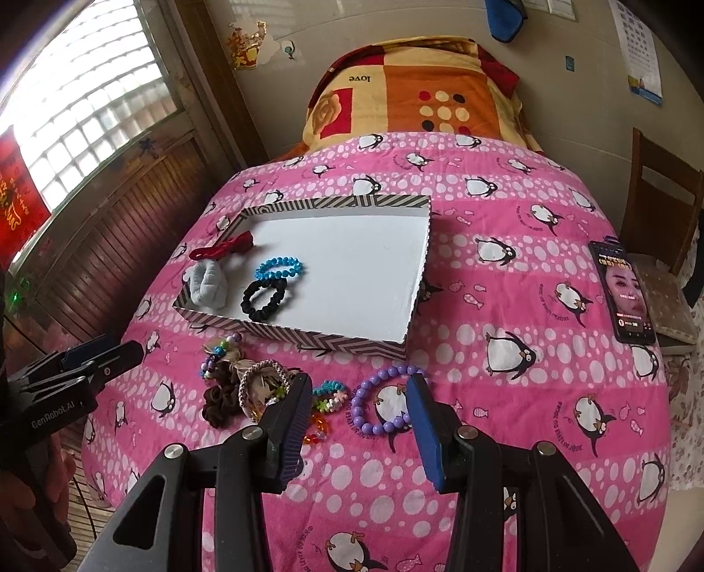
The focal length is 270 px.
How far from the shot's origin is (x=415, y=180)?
0.410 meters

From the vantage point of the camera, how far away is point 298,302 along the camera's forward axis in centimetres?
32.2

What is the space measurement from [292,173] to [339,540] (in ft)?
2.041

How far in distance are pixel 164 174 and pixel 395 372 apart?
2.479ft

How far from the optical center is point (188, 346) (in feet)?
1.073

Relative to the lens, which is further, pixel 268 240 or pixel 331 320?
pixel 268 240

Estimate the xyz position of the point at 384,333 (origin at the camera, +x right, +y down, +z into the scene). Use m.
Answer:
(0.030, 0.021, 0.272)

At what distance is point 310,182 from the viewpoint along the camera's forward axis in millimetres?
482

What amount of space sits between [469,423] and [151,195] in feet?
2.652

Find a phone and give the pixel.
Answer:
(623, 290)

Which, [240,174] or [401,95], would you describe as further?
[240,174]

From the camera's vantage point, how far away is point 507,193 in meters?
0.343

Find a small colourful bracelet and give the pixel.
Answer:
[328,395]

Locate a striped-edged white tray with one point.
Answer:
(416,290)

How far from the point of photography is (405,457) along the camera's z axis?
0.199m

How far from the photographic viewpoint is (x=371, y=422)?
0.224 m

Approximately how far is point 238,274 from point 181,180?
50.0 centimetres

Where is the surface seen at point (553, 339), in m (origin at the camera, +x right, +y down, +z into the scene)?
(0.203, 0.027, 0.223)

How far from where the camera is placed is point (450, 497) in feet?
0.554

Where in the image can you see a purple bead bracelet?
(379, 399)

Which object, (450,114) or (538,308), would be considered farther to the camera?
(450,114)
